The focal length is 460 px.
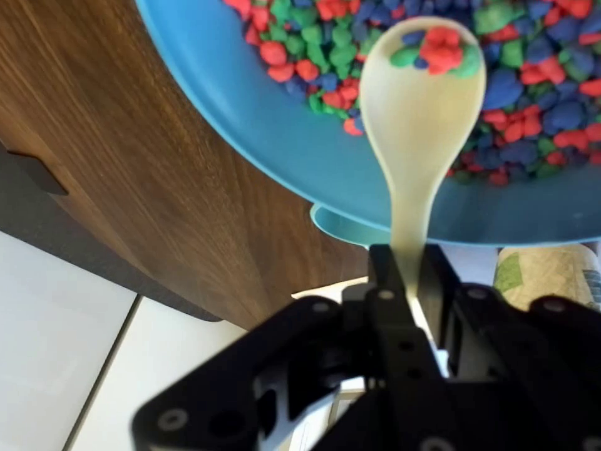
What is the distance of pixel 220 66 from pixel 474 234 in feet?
0.36

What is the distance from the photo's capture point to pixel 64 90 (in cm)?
28.8

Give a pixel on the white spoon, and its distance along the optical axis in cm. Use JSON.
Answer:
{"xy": [417, 119], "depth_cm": 14.4}

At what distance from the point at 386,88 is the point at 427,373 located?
0.09m

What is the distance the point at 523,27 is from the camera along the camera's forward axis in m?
0.13

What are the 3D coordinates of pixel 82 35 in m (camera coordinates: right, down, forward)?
(-0.113, -0.099, 0.245)

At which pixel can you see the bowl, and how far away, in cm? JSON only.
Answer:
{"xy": [286, 147], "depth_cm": 17.4}

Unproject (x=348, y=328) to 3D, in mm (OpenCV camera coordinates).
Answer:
(13, 27, 120)

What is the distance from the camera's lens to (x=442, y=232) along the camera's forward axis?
0.18 m

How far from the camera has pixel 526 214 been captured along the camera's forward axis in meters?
0.17

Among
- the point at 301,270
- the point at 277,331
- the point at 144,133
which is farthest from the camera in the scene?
the point at 301,270

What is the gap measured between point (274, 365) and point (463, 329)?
0.05 metres

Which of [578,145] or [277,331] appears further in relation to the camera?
[578,145]

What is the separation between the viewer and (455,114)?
14.1cm

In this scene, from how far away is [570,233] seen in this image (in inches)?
6.16

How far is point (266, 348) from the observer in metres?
0.10

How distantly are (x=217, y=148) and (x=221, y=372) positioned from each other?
0.717 ft

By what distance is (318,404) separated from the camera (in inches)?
4.68

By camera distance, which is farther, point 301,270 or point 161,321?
point 161,321
